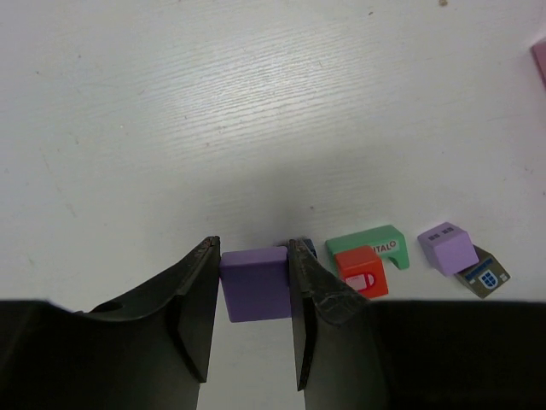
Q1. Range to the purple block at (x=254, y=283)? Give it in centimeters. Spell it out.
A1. Fifteen centimetres.

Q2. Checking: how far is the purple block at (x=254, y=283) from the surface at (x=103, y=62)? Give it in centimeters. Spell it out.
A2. Twenty-three centimetres.

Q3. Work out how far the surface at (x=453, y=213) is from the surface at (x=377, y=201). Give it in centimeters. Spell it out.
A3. Seven centimetres.

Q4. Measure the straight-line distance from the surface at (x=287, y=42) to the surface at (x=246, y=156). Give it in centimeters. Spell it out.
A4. Nine centimetres.

